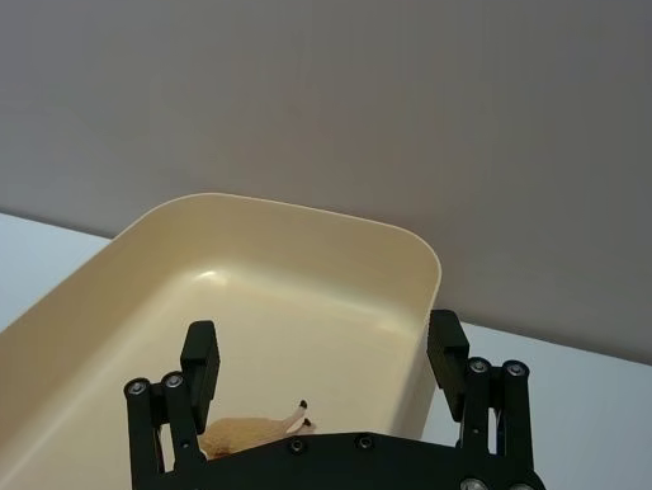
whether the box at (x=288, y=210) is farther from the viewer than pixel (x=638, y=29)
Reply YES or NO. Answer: YES
